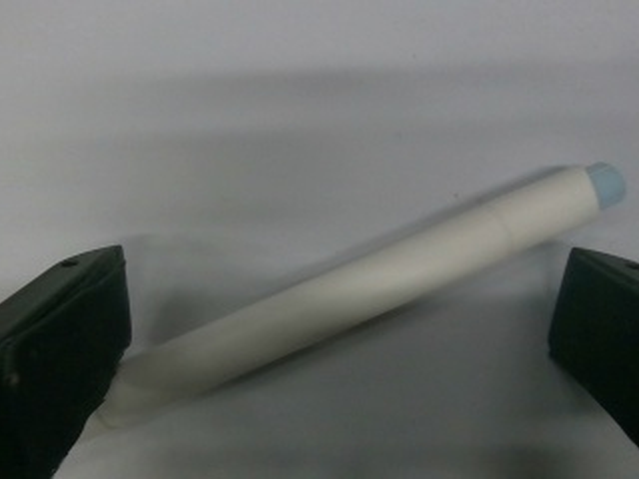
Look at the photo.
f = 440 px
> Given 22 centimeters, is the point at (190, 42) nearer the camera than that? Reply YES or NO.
YES
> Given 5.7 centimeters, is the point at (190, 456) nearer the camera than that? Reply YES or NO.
NO
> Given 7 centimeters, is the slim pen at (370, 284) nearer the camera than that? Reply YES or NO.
NO
